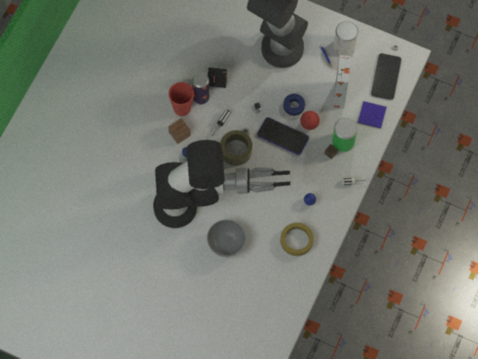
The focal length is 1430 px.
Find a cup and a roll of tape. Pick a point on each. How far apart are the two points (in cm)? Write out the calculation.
Cup: at (181, 98), depth ≈ 463.8 cm
Roll of tape: at (293, 99), depth ≈ 464.1 cm
Gap in the image plane ≈ 36.5 cm
Depth gap = 464.1 − 463.8 = 0.3 cm
Distance = √(gap in the image plane² + depth gap²) = √(36.5² + 0.3²) = 36.5 cm
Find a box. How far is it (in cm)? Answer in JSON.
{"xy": [341, 81], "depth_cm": 447.7}
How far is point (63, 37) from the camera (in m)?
4.741
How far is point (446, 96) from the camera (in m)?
5.658
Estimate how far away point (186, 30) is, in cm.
475.5
